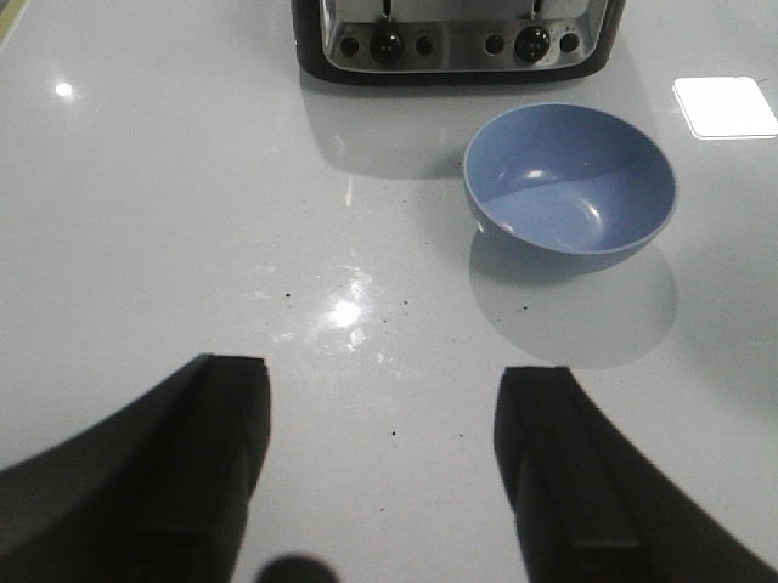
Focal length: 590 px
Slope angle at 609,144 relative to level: 67 deg
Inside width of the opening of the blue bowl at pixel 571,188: 13.0 cm
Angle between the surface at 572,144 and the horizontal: 66 deg
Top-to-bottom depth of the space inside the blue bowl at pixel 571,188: 5.5 cm
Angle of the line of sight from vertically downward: 33 deg
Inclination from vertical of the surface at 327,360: 90 deg
